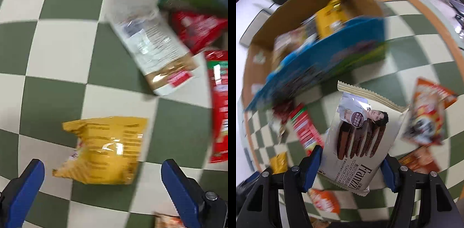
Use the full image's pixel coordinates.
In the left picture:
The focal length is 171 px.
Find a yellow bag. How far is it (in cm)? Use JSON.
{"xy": [103, 150], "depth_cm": 13.7}
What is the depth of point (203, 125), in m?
0.166
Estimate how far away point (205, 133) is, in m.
0.167
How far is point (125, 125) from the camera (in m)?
0.143
